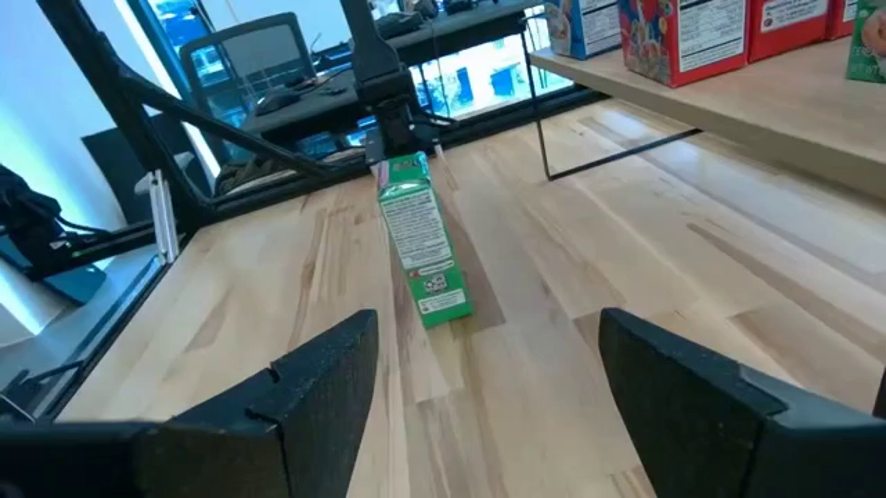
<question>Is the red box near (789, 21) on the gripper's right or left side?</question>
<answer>right</answer>
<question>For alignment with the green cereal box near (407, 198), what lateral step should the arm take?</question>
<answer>4.1 cm to the left</answer>
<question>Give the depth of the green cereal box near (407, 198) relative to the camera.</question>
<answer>roughly 30.5 cm</answer>
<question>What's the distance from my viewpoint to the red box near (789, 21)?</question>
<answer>roughly 24.5 cm</answer>
